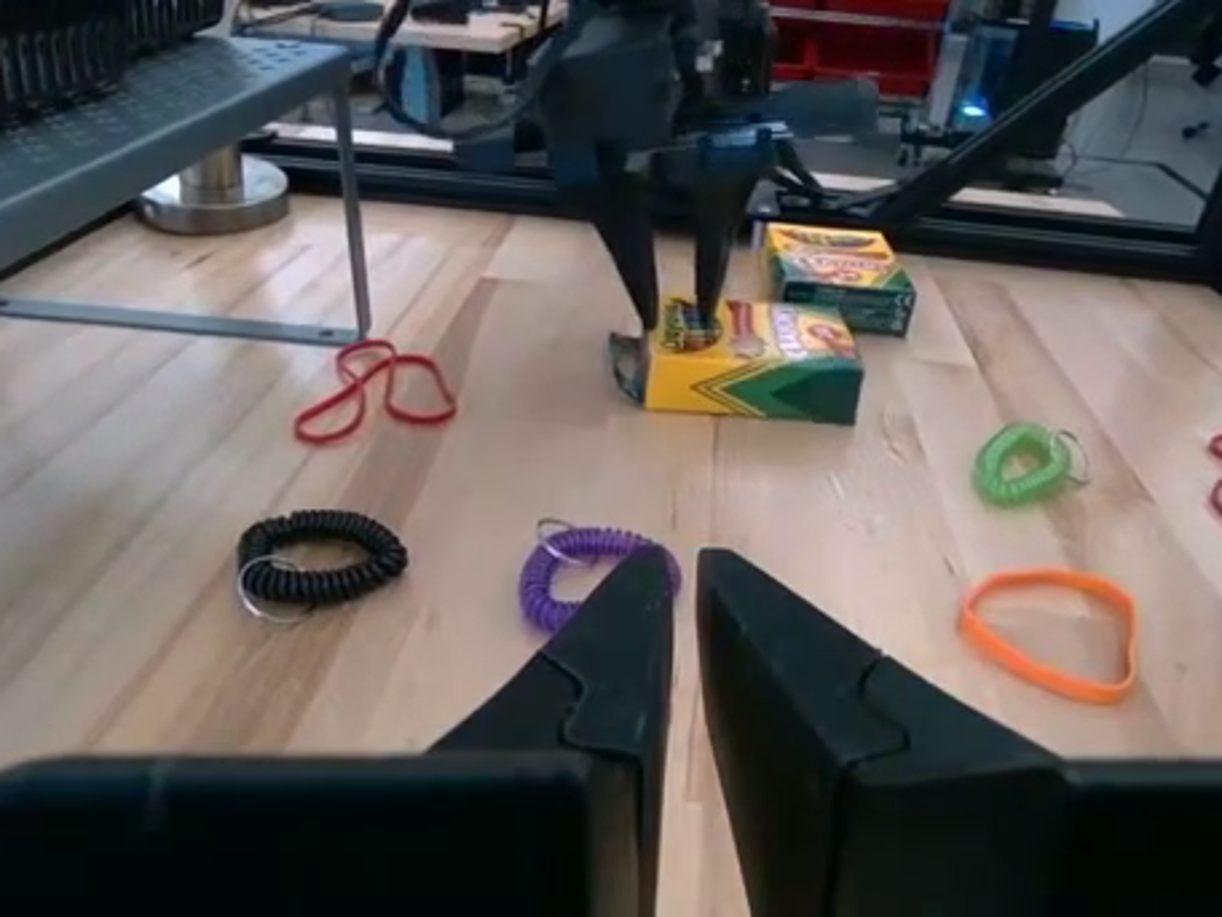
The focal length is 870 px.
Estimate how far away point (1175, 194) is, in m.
3.426
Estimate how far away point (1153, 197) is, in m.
3.356
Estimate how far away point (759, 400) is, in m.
0.388
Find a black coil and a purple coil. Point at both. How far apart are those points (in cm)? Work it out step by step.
Black coil: at (312, 591), depth ≈ 27.4 cm
Purple coil: at (580, 542), depth ≈ 30.4 cm
Gap in the image plane ≈ 8.5 cm
Depth gap = 30.4 - 27.4 = 3.0 cm
Total distance = sqrt(gap in the image plane^2 + depth gap^2) = sqrt(8.5^2 + 3.0^2) = 9.0 cm
